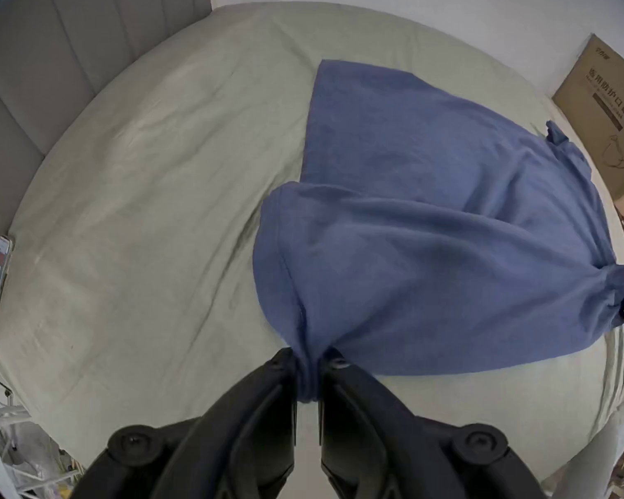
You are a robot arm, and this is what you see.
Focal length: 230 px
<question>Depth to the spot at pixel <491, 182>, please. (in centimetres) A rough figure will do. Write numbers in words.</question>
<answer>twenty centimetres</answer>
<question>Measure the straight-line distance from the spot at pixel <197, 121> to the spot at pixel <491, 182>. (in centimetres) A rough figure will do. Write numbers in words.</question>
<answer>thirty-two centimetres</answer>
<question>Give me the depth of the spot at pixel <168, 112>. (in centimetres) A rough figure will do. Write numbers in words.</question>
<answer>twenty-two centimetres</answer>
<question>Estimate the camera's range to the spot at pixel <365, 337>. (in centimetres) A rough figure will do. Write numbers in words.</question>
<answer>fourteen centimetres</answer>
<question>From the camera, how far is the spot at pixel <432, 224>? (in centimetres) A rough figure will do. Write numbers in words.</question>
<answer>seventeen centimetres</answer>
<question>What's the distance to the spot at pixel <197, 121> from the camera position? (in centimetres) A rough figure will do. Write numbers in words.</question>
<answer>twenty-one centimetres</answer>
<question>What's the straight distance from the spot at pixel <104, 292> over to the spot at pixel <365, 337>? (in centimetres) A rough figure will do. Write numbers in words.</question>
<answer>twenty centimetres</answer>
